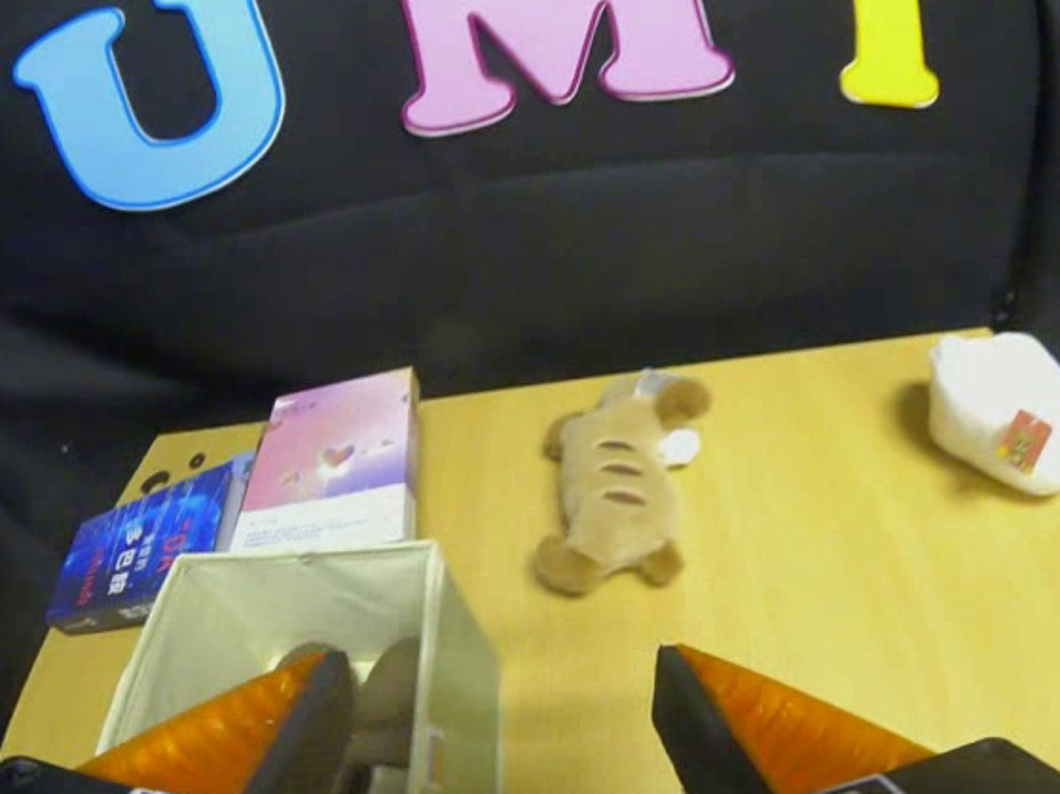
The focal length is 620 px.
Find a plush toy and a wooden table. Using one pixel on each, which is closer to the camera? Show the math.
Plush toy: at (619, 486), depth ≈ 48.8 cm
Wooden table: at (888, 622), depth ≈ 39.1 cm
Depths: 39.1 < 48.8
Closer: wooden table
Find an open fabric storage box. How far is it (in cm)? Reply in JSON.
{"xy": [461, 698], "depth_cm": 32.1}
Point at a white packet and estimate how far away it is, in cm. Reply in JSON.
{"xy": [1005, 414], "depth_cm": 39.9}
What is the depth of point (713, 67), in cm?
53.3
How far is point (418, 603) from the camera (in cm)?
38.9
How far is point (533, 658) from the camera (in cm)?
44.6
